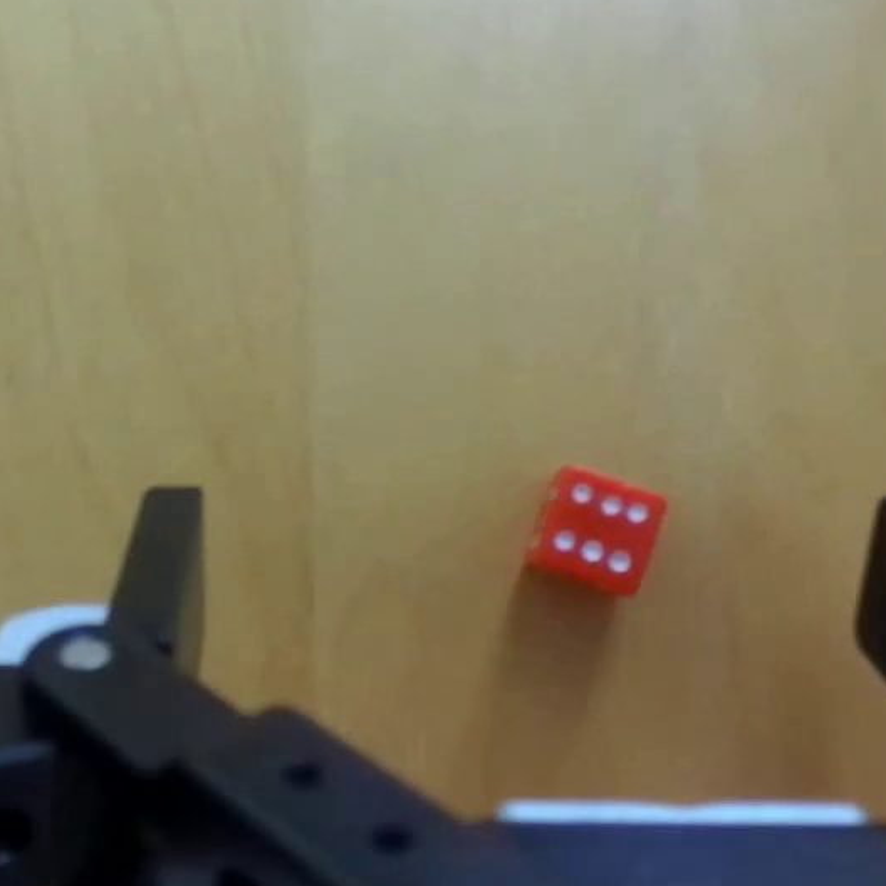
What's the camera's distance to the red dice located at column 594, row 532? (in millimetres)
Maybe 173 mm.
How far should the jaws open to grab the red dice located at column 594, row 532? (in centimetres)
1.7 cm wide.
